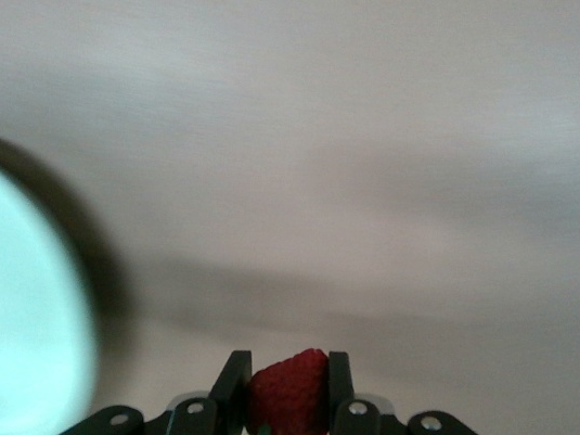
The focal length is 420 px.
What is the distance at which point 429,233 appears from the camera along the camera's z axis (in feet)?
0.642

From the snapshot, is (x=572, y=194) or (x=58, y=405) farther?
(x=58, y=405)

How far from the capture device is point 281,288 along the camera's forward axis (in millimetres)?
213

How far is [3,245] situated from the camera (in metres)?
0.227

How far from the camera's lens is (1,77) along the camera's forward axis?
213 millimetres

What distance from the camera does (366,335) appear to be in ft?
0.692

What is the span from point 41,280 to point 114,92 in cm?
10.6

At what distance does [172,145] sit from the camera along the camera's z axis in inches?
8.12

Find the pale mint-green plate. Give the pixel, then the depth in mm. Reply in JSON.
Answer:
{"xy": [18, 335], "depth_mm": 237}

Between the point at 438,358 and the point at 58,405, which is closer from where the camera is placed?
the point at 438,358

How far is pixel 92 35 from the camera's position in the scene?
20.2cm

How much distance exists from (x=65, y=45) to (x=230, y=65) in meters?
0.079

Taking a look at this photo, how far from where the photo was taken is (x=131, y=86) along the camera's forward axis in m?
0.204

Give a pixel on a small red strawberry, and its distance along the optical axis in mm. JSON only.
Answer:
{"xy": [290, 401], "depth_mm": 130}

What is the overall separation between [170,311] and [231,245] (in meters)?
0.051

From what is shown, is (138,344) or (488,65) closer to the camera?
(488,65)

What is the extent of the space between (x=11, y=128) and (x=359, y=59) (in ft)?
0.568

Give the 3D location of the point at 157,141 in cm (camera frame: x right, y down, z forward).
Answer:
(-6.3, -3.6, 20.7)

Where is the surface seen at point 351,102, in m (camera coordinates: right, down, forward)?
(0.028, -0.052, 0.189)
